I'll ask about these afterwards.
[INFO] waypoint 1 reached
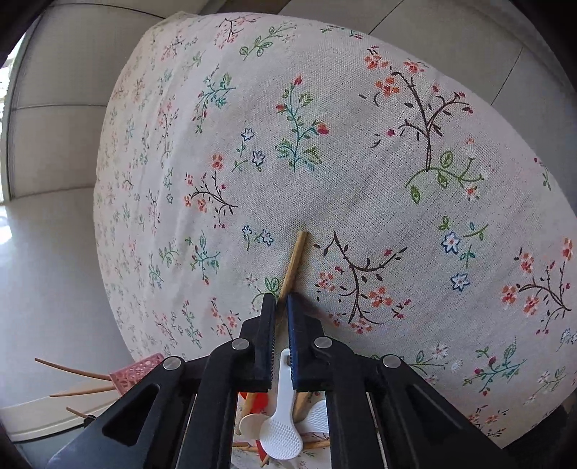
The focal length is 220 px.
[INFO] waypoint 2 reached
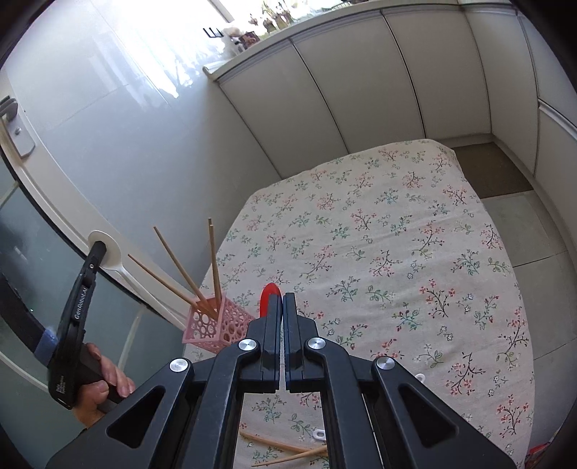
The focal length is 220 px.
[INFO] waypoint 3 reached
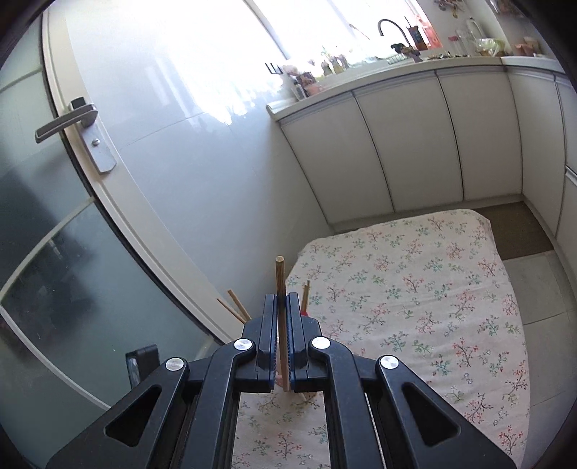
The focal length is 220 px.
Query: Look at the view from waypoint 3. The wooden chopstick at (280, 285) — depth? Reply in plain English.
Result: Maybe 125 mm.
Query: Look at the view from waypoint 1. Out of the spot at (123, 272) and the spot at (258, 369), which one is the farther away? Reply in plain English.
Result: The spot at (123, 272) is deeper.
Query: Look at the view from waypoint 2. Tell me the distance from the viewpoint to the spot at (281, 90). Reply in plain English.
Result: It's about 811 mm away.
